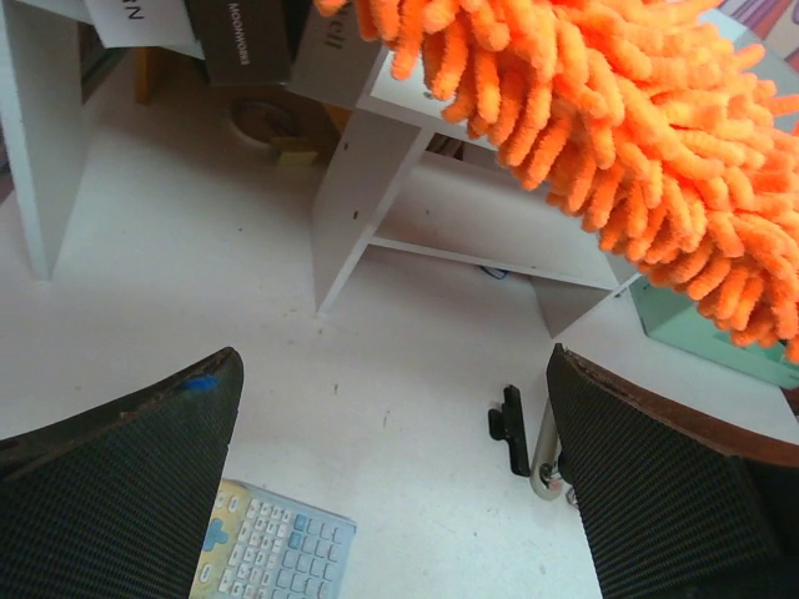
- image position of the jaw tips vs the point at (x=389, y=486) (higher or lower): Higher
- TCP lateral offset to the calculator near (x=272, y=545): Left 3.6 in
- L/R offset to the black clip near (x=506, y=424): Right 4.5 in
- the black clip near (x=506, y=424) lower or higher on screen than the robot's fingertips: Lower
